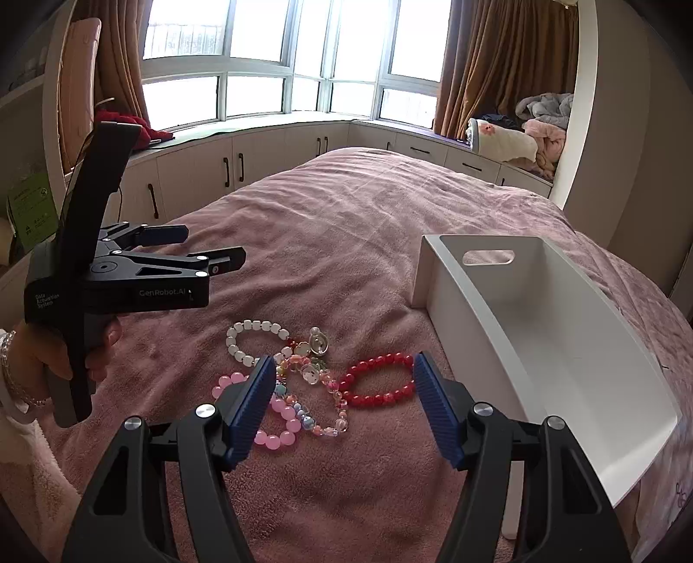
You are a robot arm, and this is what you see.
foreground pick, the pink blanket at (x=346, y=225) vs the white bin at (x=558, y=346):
The white bin
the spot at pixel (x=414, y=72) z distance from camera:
168.1cm
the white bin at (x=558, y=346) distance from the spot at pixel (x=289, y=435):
31.2cm
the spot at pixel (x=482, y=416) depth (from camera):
6.9cm
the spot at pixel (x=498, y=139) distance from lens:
123.3cm
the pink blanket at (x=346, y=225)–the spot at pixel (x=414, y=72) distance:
223.3cm
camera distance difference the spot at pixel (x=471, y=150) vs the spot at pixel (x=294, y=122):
18.7cm
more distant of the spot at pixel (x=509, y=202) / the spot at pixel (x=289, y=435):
The spot at pixel (x=509, y=202)
